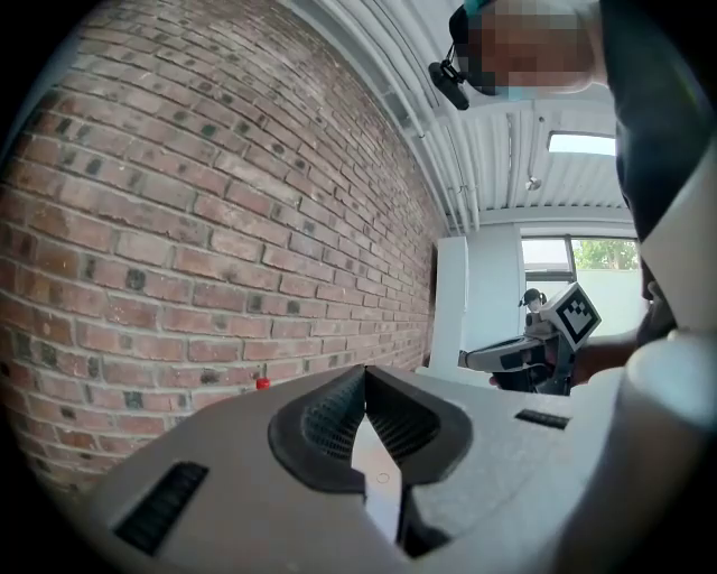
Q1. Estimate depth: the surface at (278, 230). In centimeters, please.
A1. 40.5

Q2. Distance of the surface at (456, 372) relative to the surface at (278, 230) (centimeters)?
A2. 156.0

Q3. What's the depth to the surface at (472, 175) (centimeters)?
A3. 132.0

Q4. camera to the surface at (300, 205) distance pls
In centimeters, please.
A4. 45.2

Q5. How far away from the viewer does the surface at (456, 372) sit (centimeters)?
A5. 121.0

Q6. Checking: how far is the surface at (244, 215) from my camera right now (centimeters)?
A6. 33.3

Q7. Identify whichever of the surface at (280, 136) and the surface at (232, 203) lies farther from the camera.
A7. surface at (280, 136)

